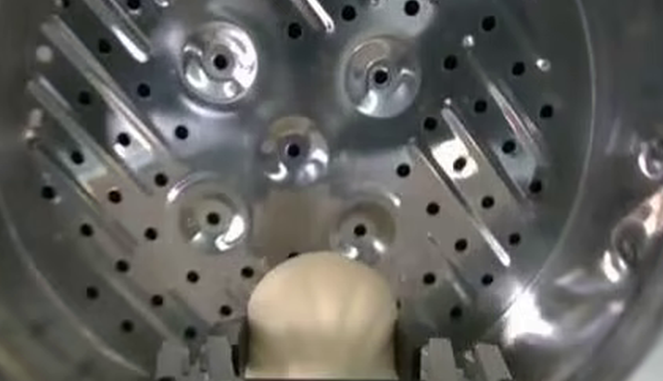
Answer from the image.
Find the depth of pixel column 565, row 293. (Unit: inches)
Depth: 9.7 inches.
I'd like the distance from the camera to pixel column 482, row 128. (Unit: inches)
Pixel column 482, row 128 sits about 9.8 inches away.
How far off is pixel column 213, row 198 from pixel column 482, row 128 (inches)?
It comes to 5.2 inches.
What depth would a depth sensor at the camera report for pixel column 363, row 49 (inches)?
I'd say 9.3 inches.
